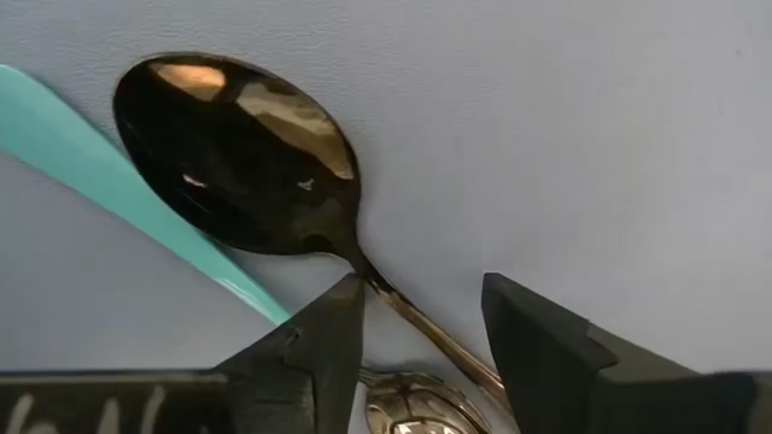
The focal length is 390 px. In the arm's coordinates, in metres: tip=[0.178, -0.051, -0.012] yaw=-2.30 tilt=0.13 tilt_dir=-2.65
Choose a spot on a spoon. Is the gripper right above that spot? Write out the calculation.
Spoon: at (253, 205)
Going straight down, the gripper lands at: (425, 287)
Offset right in the image ≈ -0.044 m
Offset up in the image ≈ 0.027 m
Image right, in the arm's axes = (cos(yaw), sin(yaw)) = (cos(-2.30), sin(-2.30)) = (-0.666, -0.746)
Image up, in the arm's axes = (-sin(yaw), cos(yaw)) = (0.746, -0.666)
Move = offset right × image right + offset up × image up = -0.044 × (-0.666, -0.746) + 0.027 × (0.746, -0.666) = (0.049, 0.015) m
Goal = tip + move = (0.178, -0.051) + (0.049, 0.015) = (0.227, -0.036) m
Distance to move = √(0.049² + 0.015²) = 0.051 m
Lined up (within 0.02 m)? 0.051 ≥ 0.02, so no
